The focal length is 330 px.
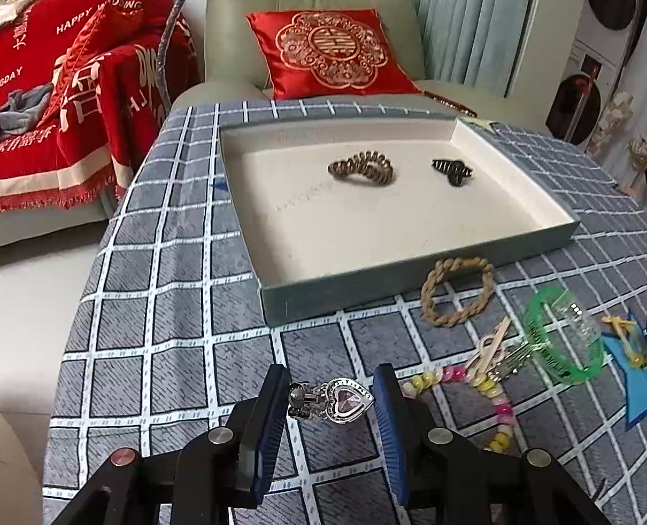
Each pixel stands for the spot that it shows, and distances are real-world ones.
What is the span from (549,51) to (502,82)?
0.876 ft

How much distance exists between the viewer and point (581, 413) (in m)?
0.147

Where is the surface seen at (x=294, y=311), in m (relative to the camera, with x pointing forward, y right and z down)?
(0.177, -0.016, 0.027)

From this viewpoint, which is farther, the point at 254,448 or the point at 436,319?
the point at 436,319

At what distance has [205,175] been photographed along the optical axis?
0.291 metres

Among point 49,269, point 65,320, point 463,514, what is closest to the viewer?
point 463,514

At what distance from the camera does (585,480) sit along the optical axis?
115 mm

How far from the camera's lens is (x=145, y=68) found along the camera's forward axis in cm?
72.6

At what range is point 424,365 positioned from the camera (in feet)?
0.562

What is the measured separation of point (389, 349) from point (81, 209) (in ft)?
3.305

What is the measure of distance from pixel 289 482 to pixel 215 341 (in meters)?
0.087

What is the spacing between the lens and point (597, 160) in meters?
1.558

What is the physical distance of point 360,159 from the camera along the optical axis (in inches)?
11.44

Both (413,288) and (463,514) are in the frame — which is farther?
(413,288)

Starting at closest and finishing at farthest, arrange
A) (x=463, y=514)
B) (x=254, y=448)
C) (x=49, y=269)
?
(x=463, y=514) < (x=254, y=448) < (x=49, y=269)

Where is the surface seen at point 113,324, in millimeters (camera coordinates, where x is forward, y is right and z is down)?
(175, -132, 36)

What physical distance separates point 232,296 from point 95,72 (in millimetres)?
737

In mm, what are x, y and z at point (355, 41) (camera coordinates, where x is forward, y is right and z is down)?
(782, 86, -629)

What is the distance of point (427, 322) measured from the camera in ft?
0.630

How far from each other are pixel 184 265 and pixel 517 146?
1.619 ft

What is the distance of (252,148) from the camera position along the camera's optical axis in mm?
314

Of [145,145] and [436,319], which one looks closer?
[436,319]

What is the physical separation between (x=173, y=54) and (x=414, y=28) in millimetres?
890
